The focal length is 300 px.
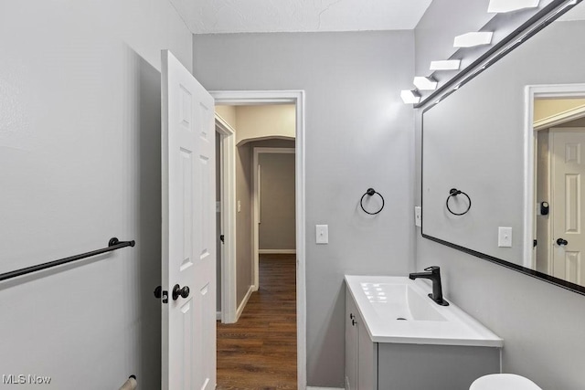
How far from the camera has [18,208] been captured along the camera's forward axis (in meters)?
0.80

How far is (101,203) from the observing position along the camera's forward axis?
44.6 inches

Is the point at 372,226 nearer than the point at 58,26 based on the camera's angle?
No

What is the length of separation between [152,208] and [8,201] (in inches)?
29.5

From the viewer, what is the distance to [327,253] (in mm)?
2043

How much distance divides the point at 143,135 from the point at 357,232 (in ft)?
4.65

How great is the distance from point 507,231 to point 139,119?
5.30ft

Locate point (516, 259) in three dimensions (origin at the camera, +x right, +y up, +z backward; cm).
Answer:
(78, -23, -104)

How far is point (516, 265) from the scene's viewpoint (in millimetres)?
1036

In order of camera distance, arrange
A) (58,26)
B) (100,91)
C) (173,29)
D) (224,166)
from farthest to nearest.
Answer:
(224,166) → (173,29) → (100,91) → (58,26)

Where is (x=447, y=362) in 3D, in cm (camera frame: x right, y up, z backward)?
(61, -66, -118)

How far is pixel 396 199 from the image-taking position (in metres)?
2.03

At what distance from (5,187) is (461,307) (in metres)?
1.82

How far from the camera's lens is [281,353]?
2580 mm

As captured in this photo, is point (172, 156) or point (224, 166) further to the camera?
point (224, 166)

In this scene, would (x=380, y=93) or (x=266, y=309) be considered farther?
(x=266, y=309)

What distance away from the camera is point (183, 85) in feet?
4.84

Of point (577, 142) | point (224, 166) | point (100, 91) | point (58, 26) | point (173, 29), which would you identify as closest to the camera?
point (577, 142)

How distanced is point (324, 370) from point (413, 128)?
1.76 meters

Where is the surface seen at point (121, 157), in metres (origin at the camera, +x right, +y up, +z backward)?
(-0.72, 0.16, -1.26)

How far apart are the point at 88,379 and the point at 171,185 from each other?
0.77 metres

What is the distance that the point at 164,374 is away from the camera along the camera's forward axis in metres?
1.32

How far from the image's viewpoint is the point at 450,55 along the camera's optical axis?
1557mm
